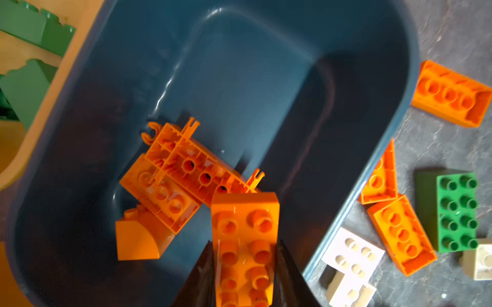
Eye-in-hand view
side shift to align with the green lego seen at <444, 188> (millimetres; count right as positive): +169
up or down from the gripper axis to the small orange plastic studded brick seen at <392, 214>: down
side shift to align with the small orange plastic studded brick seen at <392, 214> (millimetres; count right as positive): +137
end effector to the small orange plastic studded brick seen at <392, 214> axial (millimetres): 55
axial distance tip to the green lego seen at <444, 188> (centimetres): 5.4
